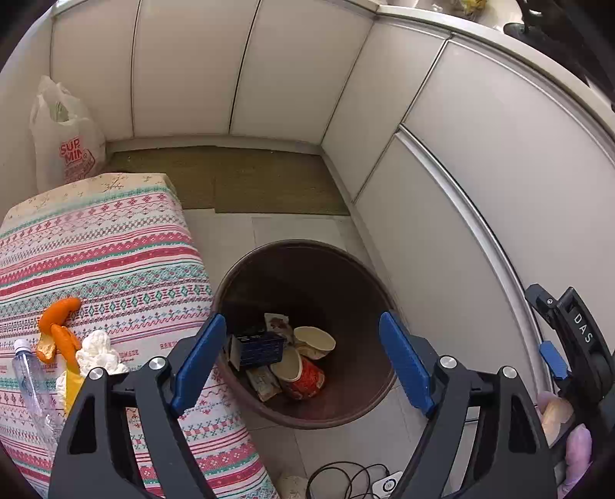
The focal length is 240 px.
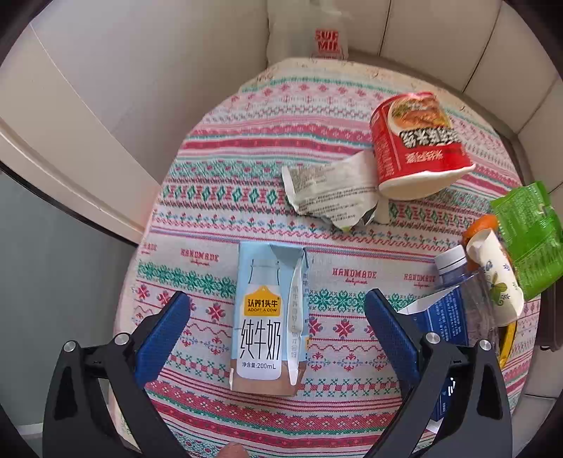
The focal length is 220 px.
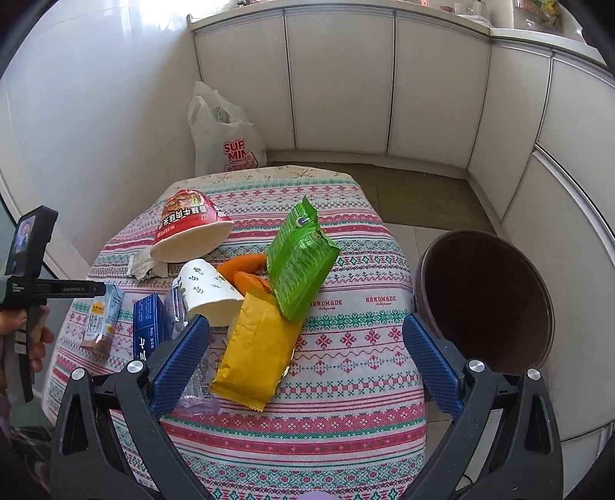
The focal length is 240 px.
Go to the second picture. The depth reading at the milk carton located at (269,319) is 15 centimetres.
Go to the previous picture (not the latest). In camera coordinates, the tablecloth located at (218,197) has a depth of 22 centimetres.
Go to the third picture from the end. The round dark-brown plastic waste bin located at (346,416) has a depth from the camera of 22 centimetres.
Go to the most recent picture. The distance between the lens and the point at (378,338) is 26 centimetres.
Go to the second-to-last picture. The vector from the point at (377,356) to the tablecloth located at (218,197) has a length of 22 centimetres.
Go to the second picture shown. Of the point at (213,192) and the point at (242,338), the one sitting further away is the point at (213,192).
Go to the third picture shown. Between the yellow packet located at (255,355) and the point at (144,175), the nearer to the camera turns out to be the yellow packet located at (255,355).
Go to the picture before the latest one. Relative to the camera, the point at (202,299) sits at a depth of 19 centimetres.
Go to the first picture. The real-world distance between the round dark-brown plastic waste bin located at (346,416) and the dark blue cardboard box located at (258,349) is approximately 25 centimetres.
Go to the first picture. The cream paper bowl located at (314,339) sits 48 centimetres from the camera.
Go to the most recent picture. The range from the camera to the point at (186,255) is 35 centimetres.
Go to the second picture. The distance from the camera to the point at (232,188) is 22 centimetres.
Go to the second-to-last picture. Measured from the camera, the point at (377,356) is 16 centimetres away.
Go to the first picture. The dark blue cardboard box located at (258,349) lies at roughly 43 centimetres from the camera.
